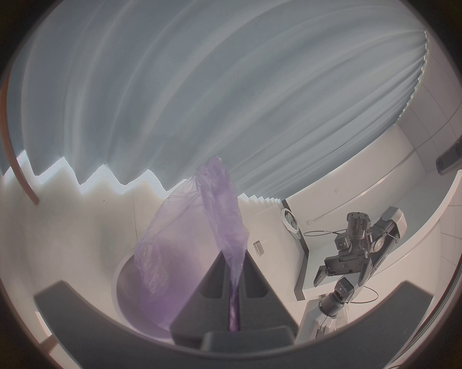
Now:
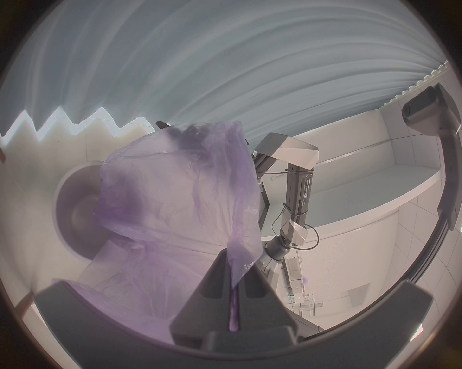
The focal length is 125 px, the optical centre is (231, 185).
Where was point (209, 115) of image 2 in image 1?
[249, 174]
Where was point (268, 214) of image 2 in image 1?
[309, 262]
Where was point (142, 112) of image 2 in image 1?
[188, 175]
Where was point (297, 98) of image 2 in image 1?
[327, 143]
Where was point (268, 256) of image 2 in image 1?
[323, 314]
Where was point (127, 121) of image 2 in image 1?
[174, 184]
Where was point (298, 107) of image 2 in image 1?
[328, 150]
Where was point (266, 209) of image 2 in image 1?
[306, 257]
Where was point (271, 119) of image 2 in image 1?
[304, 166]
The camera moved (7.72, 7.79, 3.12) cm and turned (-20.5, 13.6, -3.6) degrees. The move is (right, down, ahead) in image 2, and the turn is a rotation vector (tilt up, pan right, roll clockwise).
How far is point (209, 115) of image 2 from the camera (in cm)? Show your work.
In image 1: (249, 174)
Lens distortion: too large to triangulate
Depth by eye ≈ 63.9 cm
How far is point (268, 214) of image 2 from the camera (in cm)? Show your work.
In image 1: (309, 262)
Lens distortion: too large to triangulate
Depth by eye ≈ 180.4 cm
